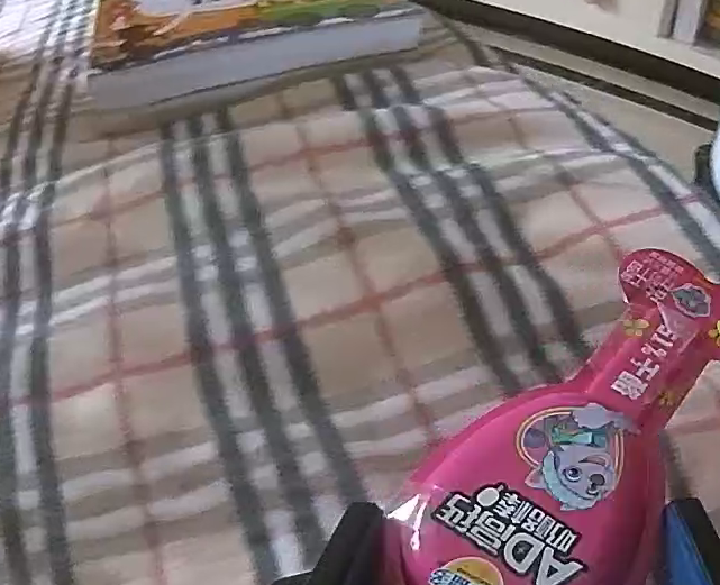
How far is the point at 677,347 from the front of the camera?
0.129 meters

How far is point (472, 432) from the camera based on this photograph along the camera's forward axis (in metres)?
0.118

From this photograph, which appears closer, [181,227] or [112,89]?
[181,227]

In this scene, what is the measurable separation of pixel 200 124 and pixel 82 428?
0.154 metres

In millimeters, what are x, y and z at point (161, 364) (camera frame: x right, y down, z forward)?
(-59, 20, 197)

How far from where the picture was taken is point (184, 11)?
33.4cm

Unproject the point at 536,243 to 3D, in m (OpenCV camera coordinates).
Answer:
(0.056, -0.016, 0.217)

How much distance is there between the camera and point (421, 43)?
1.141 feet

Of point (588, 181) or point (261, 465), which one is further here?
point (588, 181)

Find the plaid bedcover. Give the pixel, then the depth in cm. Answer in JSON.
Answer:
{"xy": [47, 390], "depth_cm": 19.3}

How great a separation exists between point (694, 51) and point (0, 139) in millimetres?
1297

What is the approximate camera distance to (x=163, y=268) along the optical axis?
0.226 meters

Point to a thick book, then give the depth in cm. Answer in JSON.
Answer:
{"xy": [238, 19], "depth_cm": 32.0}

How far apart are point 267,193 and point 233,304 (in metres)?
0.051

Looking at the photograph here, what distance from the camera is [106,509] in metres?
0.166

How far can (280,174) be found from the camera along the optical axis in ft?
0.822

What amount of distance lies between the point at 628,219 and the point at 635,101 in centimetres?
120.4

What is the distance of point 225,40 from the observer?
302 millimetres

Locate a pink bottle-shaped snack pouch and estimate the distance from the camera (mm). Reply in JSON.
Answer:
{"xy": [553, 491], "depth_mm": 106}
